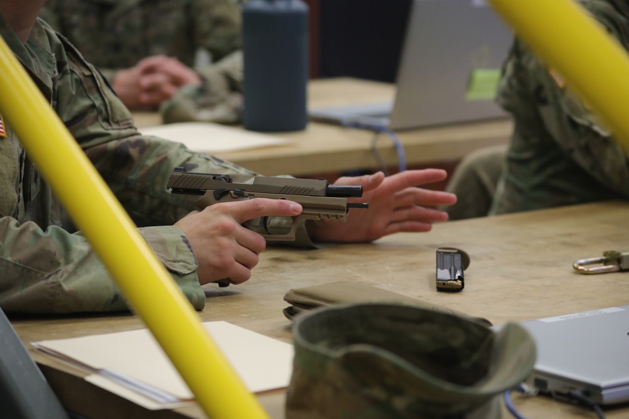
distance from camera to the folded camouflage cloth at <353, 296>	4.9 feet
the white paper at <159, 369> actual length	0.8 feet
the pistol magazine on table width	0.1 feet
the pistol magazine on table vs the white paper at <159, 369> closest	the white paper
